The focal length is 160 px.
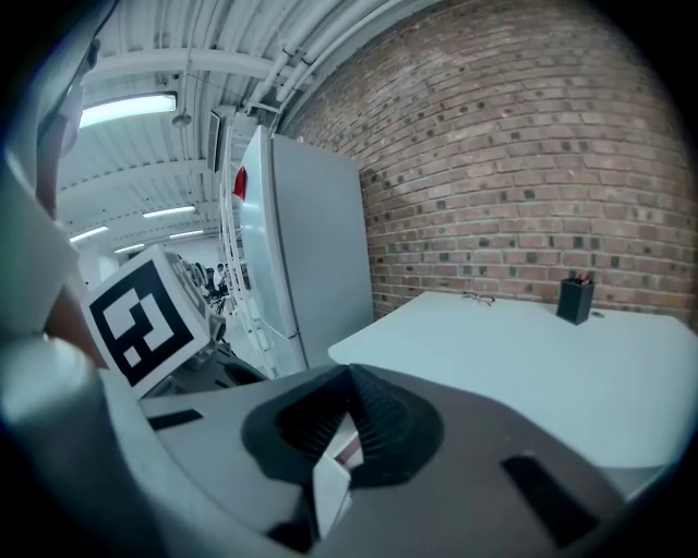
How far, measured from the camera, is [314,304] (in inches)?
27.04

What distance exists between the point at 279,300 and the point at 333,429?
1.817 feet

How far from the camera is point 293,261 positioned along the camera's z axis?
60.8 centimetres

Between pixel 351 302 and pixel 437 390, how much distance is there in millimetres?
789

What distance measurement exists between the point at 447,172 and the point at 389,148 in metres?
0.352

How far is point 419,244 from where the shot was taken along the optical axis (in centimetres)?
76.4

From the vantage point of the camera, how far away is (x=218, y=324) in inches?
4.41

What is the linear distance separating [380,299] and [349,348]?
64.2 centimetres

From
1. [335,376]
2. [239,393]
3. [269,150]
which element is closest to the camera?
[239,393]

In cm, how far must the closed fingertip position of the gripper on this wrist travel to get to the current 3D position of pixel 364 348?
31.7

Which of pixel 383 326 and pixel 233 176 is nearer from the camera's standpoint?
pixel 383 326

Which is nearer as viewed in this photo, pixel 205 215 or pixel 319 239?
pixel 319 239

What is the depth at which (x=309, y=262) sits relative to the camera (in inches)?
25.87

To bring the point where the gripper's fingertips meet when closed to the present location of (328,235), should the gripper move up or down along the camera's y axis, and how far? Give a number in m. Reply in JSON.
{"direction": "up", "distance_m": 0.255}

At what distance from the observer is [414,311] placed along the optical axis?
1.899 feet

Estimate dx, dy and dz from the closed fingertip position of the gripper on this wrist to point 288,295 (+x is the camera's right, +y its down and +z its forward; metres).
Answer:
(-0.230, 0.005, 0.492)

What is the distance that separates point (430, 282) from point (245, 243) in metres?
0.976

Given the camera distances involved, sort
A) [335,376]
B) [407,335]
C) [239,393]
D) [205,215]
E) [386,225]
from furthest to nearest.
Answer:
[205,215] → [386,225] → [407,335] → [335,376] → [239,393]

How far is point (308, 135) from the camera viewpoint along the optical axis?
116.9cm

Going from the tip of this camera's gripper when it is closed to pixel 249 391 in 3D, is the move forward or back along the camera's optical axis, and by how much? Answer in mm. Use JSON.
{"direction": "back", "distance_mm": 47}

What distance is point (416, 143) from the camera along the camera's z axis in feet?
2.060

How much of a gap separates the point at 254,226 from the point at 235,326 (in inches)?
106.93

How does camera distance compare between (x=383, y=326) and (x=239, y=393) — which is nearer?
(x=239, y=393)

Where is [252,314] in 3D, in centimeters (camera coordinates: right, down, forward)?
(-68.7, 23.5, 103.4)

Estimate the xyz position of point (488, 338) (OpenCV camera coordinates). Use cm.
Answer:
(34.8, 14.7, 33.4)

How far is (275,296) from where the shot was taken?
0.587m

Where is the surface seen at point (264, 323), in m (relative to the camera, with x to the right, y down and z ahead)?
(-0.482, 0.237, 0.839)
